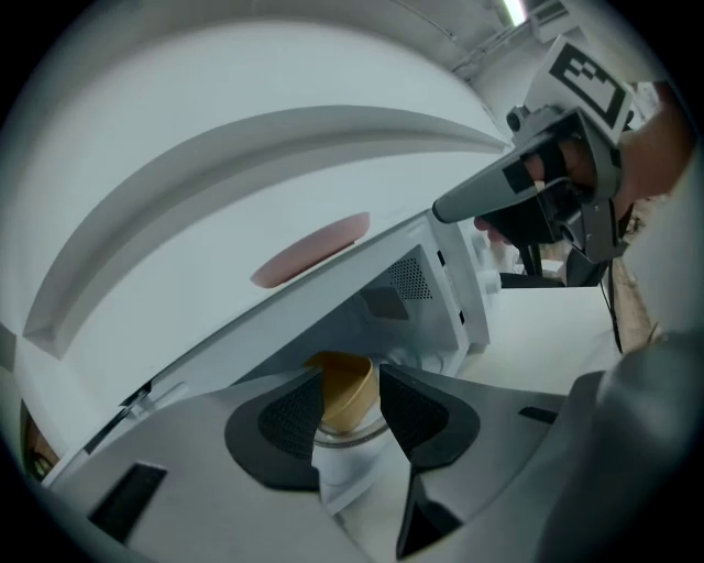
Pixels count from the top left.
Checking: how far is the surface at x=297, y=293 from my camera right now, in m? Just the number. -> 0.110
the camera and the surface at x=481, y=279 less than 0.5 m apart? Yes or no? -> Yes.
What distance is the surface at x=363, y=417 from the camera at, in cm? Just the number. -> 19.7
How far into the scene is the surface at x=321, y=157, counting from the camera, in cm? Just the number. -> 56.3
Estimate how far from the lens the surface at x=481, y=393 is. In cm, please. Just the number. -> 5.1
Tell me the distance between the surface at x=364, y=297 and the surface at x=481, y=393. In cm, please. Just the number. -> 30.0
